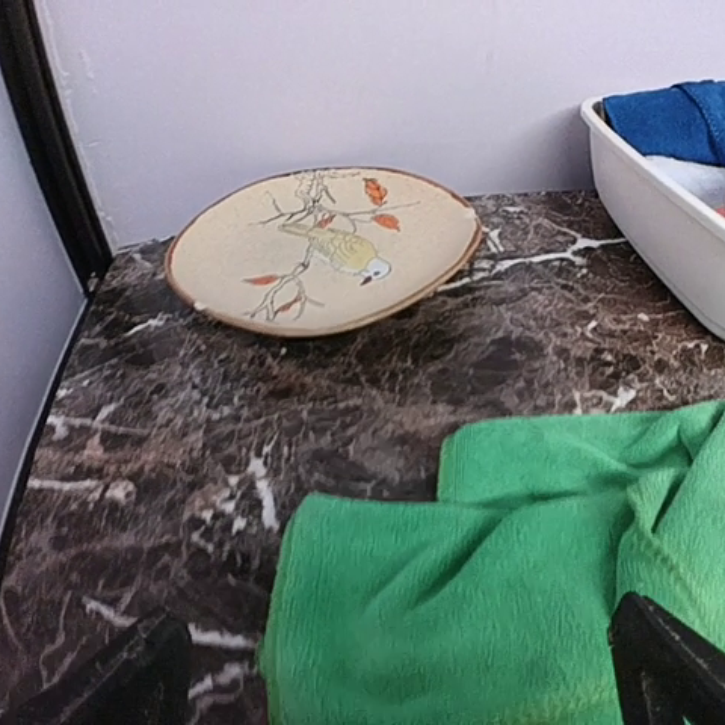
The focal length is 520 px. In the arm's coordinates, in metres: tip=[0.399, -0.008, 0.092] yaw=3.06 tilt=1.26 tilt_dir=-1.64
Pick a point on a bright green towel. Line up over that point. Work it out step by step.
Bright green towel: pixel (461, 607)
Going straight down, the gripper lands at: (406, 693)
Gap right in the picture ≈ 0.016 m
Gap up in the picture ≈ 0.025 m
Picture right, in the arm's axes = (cos(yaw), sin(yaw)) = (cos(3.06), sin(3.06)) = (-0.997, 0.082)
Picture up, in the arm's axes = (-sin(yaw), cos(yaw)) = (-0.082, -0.997)
Move = gap right * picture right + gap up * picture up = 0.016 * (-0.997, 0.082) + 0.025 * (-0.082, -0.997) = (-0.018, -0.024) m
Target = tip + move = (0.399, -0.008) + (-0.018, -0.024) = (0.381, -0.032) m
Length of the move = sqrt((-0.018)^2 + (-0.024)^2) = 0.030 m
Lined up to begin with (within 0.02 m)? 0.030 >= 0.02, so no
